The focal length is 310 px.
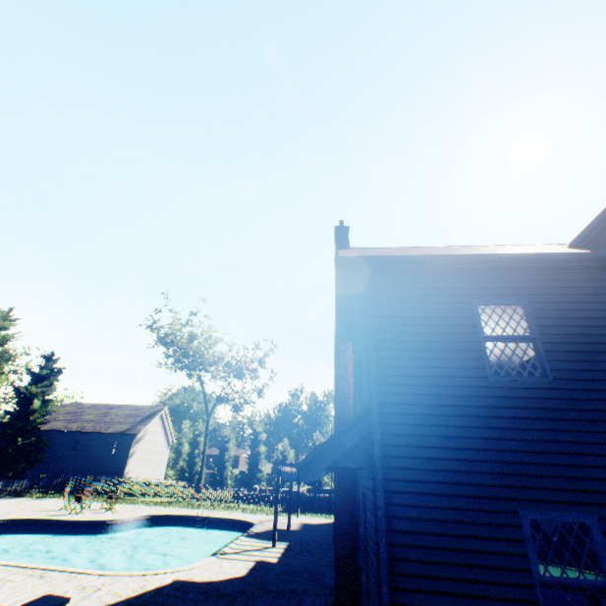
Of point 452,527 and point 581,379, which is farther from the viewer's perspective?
point 581,379

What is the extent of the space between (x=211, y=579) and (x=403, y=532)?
743 cm

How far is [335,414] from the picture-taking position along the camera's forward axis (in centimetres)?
983

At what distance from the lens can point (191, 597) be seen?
24.9 ft

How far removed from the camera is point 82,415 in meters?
43.7

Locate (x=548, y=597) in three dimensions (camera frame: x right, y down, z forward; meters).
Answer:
(7.14, 8.57, 9.11)

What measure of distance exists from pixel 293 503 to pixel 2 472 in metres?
24.6

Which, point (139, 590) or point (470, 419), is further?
point (139, 590)

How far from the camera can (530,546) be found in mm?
4400

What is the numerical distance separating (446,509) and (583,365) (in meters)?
3.48

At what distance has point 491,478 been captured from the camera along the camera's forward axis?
15.8ft

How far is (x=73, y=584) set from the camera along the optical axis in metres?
7.91

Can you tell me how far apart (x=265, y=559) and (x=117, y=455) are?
119 feet

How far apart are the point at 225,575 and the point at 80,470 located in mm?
40193

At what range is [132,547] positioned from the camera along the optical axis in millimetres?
17900

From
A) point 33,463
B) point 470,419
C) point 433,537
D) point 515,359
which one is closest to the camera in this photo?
point 433,537

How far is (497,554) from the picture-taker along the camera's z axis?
173 inches

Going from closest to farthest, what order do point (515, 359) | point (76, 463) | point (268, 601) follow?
point (268, 601) < point (515, 359) < point (76, 463)

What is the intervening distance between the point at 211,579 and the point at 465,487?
8.25 m

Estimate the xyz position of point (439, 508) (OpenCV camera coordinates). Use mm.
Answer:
(2051, 3087, 4704)

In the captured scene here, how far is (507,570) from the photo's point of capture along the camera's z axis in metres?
4.31

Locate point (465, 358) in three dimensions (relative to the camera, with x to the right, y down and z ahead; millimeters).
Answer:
(2950, 1007, 5739)

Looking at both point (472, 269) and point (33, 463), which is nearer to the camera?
point (472, 269)
